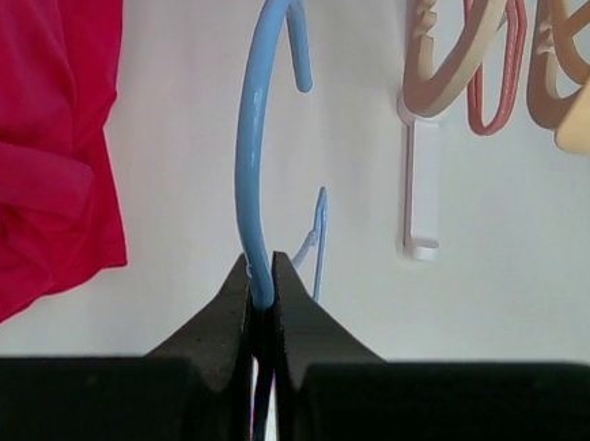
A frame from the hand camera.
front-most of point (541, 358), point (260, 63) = Point (260, 63)
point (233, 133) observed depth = 58 centimetres
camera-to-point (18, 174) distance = 39 centimetres
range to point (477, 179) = 61 centimetres
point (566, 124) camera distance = 22 centimetres
